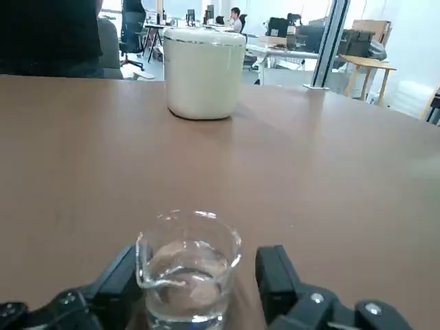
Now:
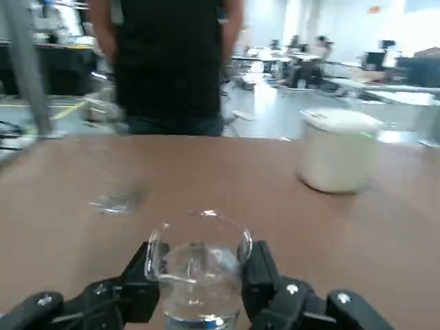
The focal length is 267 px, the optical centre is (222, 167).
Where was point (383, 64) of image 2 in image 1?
[287, 32]
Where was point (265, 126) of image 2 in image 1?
hidden
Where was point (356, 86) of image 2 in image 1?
[261, 51]
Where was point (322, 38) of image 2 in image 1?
[236, 10]
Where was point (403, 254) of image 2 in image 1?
[258, 164]
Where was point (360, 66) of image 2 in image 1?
[266, 32]
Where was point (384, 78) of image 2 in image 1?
[285, 44]
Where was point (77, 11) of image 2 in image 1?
out of view
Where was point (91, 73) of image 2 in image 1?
out of view
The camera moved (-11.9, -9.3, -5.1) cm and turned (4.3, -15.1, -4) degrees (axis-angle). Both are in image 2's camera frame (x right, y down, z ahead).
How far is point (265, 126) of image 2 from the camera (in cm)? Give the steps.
Match in image 1: hidden, so can't triangulate
Depth ~ 314.8 cm
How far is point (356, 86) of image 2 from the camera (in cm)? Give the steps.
Match in image 1: (261, 51)
Lens distortion: small
Without the rotation = (261, 51) rotated by (-4.3, 15.1, 4) degrees = (343, 72)
Parallax in y = 72 - 86 = -14 px
Pixels from centre = 72 - 167 = -95 px
Depth = (focal length * move down - pixels from centre * move ahead) / parallax = (267 * (-9.3) - (-95) * (-5.1)) / (-14) = (-2483.1 - 484.5) / (-14) = -2967.6 / (-14) = 212.0 cm
